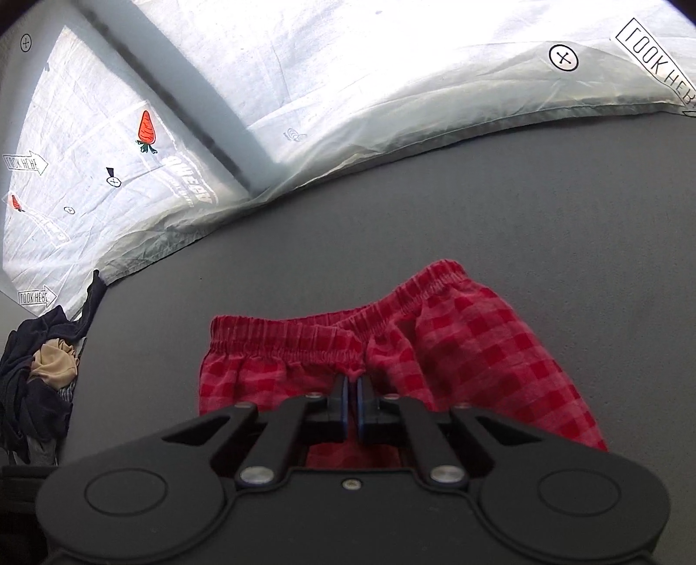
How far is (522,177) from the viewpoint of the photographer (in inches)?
8.24

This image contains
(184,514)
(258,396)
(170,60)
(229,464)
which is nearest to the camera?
(184,514)

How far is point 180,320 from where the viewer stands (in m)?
0.335

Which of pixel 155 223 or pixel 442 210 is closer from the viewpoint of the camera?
pixel 442 210

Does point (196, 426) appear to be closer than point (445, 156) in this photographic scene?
Yes

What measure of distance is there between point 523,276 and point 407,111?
7.62 inches

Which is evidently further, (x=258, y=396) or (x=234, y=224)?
(x=234, y=224)

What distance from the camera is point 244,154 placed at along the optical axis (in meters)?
0.311

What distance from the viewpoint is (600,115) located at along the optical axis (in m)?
0.198

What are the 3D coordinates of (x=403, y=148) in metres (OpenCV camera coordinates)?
(0.046, -0.143, 0.281)

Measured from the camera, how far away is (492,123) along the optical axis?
0.241 meters

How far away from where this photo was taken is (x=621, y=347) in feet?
0.405

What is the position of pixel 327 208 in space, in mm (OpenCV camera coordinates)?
(-25, -88, 300)

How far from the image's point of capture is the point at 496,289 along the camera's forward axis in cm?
17.8

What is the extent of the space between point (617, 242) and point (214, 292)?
0.359 m

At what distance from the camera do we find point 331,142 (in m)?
0.298

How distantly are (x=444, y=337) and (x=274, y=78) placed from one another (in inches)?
10.26

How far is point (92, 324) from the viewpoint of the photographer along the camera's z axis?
0.562 metres

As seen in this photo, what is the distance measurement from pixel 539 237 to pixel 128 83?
40.4 centimetres

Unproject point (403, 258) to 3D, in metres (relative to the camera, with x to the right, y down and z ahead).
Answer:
(0.034, -0.029, 0.224)

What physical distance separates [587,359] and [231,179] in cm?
38.0

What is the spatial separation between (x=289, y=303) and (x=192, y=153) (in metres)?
0.228

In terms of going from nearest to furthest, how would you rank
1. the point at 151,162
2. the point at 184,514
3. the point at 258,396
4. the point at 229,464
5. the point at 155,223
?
1. the point at 184,514
2. the point at 229,464
3. the point at 258,396
4. the point at 151,162
5. the point at 155,223
